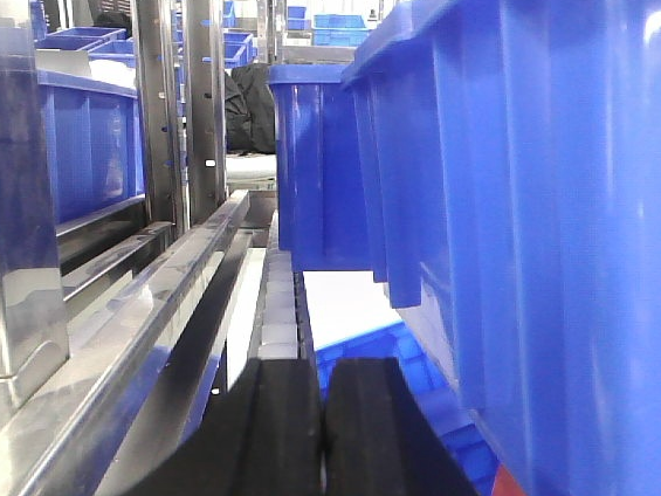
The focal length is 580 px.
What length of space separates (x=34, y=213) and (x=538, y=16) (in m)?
0.205

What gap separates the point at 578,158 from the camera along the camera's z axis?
0.463 feet

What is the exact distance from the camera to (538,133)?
0.517 ft

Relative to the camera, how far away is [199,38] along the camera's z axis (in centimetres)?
84.4

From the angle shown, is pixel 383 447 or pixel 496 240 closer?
pixel 383 447

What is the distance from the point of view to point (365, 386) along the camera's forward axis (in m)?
0.102

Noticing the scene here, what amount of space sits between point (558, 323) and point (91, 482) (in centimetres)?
19.0

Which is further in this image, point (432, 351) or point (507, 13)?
point (432, 351)

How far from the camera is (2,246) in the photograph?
222mm

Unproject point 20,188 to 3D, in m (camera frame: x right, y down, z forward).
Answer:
(-0.123, -0.024, 0.228)

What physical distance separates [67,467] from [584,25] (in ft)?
0.724

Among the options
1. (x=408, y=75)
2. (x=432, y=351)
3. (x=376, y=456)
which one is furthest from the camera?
(x=432, y=351)

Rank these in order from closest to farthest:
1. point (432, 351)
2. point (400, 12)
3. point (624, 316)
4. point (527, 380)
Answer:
point (624, 316) → point (527, 380) → point (400, 12) → point (432, 351)

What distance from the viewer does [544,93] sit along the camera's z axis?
0.500ft

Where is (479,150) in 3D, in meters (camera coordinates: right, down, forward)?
(0.050, -0.033, 0.196)

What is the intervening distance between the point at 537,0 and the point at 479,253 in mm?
90

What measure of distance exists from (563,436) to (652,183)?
0.277 feet

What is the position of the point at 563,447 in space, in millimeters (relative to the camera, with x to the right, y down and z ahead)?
(68, 58, 175)

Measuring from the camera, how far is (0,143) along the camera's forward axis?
0.210 meters

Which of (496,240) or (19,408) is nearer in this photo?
(496,240)

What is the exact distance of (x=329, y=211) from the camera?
51.7 centimetres

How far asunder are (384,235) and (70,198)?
449 mm

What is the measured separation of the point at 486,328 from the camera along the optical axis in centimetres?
21.8
